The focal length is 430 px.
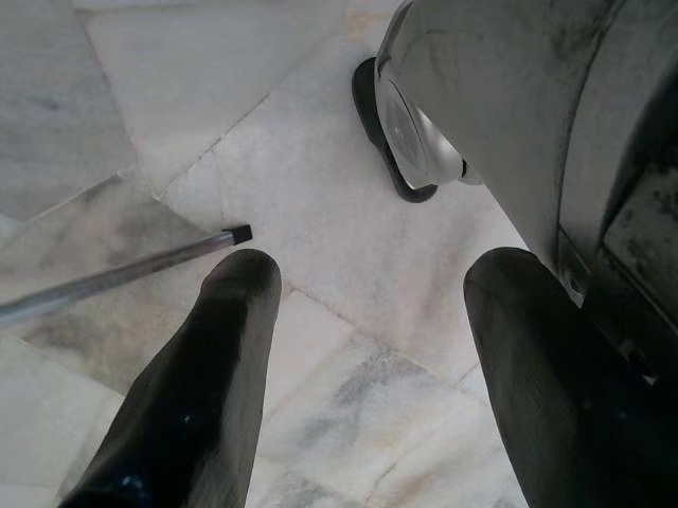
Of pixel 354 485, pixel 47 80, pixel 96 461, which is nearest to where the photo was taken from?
pixel 96 461

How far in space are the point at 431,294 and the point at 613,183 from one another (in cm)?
54.0

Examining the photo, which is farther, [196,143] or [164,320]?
[164,320]

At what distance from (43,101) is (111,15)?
136mm

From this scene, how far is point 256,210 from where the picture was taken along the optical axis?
0.57 metres

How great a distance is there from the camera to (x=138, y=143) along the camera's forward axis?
538mm

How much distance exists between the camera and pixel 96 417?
649 millimetres

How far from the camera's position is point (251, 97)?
1.734 ft

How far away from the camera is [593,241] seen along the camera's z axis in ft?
0.26

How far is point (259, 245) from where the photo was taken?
582mm

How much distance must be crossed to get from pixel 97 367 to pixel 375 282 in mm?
427

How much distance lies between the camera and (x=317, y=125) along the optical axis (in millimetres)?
540

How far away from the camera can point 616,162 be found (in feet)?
0.24

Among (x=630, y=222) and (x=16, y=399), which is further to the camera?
(x=16, y=399)

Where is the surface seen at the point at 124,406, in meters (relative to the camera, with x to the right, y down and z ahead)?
(-0.035, 0.023, 0.067)

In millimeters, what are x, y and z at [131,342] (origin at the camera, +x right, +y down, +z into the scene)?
(-310, 122, 613)

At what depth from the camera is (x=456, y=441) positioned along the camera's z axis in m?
0.68

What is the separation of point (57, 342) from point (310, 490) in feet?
1.48

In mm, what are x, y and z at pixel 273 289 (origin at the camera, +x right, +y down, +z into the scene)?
(-17, 8, 103)

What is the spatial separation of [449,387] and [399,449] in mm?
132

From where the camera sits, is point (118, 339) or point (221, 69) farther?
point (118, 339)

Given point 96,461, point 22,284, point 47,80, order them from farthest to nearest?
point 22,284 → point 47,80 → point 96,461

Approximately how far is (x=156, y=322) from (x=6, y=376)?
24.7 centimetres
